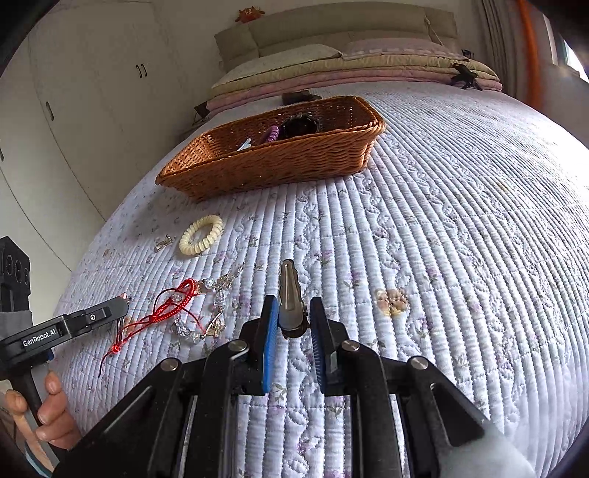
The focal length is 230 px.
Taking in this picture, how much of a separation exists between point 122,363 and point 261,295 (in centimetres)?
15.4

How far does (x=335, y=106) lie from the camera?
0.312 metres

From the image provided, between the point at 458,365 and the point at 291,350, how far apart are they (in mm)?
105

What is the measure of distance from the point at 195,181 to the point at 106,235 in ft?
0.906

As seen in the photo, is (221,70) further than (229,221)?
Yes

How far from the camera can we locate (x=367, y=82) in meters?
0.822

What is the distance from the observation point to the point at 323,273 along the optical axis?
16.5 centimetres

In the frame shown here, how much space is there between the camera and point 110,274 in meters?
0.240

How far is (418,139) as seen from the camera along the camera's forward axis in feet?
0.930

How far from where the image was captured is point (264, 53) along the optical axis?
1.188m

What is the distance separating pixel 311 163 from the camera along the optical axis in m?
0.232

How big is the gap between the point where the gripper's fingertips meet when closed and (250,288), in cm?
5.6

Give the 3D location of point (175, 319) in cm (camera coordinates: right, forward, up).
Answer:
(-10.0, 16.6, -6.3)

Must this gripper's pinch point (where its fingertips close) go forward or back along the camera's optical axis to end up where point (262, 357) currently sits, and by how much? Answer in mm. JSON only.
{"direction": "back", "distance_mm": 57}

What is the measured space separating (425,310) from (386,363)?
0.072 meters

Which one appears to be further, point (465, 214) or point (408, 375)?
point (465, 214)

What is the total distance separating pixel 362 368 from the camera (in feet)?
0.212

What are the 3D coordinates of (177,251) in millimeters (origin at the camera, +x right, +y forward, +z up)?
(-131, 232, -8)

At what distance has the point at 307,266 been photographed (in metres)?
0.174

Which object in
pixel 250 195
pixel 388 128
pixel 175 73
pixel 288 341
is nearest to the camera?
pixel 288 341

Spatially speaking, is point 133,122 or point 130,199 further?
point 133,122

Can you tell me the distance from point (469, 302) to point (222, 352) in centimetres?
14.9

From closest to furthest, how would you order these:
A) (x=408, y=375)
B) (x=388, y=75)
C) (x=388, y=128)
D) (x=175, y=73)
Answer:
(x=408, y=375), (x=388, y=128), (x=388, y=75), (x=175, y=73)

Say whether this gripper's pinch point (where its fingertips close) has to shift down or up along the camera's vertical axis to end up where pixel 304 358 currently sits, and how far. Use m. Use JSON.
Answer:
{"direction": "down", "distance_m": 0.032}

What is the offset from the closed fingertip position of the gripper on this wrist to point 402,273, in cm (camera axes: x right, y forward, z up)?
(7.6, 1.7, 1.6)

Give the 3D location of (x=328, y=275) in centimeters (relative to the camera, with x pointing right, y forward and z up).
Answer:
(2.5, 16.2, -2.2)

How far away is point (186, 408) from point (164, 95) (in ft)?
6.675
